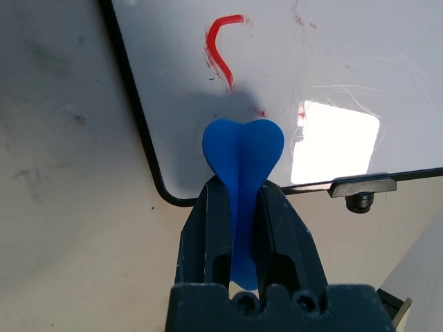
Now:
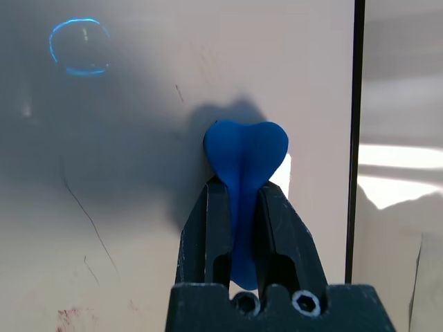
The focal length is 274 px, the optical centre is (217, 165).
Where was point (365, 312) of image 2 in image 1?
on the gripper
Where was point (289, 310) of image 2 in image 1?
on the gripper
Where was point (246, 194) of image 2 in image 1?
moved
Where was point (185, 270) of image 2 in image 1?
on the gripper
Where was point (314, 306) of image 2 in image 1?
on the gripper
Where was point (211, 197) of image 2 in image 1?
on the gripper
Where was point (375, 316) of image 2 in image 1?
on the gripper
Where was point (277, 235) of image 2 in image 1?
on the gripper
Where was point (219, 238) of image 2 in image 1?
on the gripper
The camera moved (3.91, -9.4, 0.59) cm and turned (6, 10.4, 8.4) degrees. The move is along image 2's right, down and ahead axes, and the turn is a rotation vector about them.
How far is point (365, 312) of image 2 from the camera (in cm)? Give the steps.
Match in image 1: it moves with the camera, so can't triangulate
Depth by eye ≈ 6.0 cm
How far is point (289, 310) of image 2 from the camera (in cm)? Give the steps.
Match in image 1: it moves with the camera, so can't triangulate
Depth by eye ≈ 5.9 cm
